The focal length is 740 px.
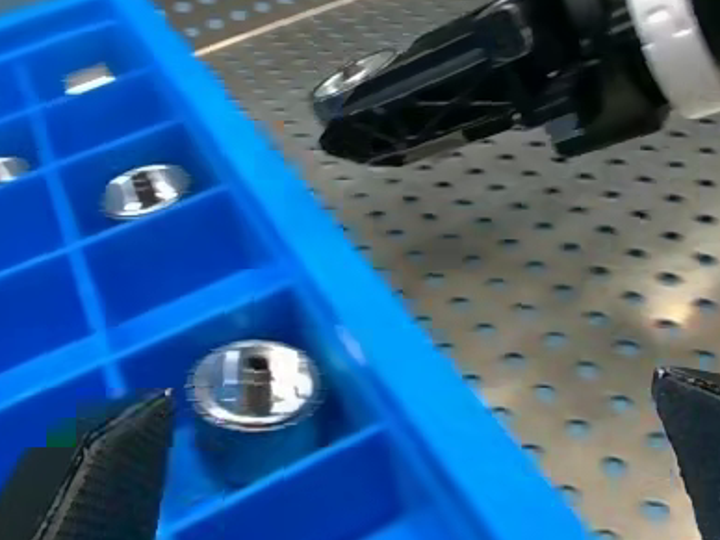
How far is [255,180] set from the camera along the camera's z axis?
22.5cm

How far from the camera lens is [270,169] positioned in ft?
0.759

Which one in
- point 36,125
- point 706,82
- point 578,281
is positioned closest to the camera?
point 706,82

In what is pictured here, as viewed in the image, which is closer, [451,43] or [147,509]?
[147,509]

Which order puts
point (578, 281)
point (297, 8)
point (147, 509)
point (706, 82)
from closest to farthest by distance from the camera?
point (147, 509) < point (706, 82) < point (578, 281) < point (297, 8)

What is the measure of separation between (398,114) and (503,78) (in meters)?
0.038

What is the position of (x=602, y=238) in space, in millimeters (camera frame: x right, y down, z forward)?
(109, -14, 328)

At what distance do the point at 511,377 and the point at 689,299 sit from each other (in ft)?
0.277

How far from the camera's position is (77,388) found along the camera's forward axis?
7.33 inches

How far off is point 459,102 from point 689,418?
0.492 ft

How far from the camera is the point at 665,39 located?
0.614 feet

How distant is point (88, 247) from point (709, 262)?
25.5cm

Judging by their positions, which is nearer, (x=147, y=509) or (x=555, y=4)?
(x=147, y=509)

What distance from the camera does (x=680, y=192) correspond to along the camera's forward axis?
1.136 ft

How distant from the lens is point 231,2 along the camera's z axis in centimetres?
52.0

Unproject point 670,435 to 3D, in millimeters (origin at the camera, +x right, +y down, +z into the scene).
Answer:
(45, 24, 104)

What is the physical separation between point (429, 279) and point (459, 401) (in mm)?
170

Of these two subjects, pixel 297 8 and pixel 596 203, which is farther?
pixel 297 8

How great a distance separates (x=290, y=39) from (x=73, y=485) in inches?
17.86

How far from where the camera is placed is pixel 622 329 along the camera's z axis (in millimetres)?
293

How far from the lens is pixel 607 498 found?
0.238m

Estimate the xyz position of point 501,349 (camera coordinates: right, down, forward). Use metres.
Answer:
(0.057, 0.033, 0.294)

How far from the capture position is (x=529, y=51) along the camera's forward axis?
20.7cm
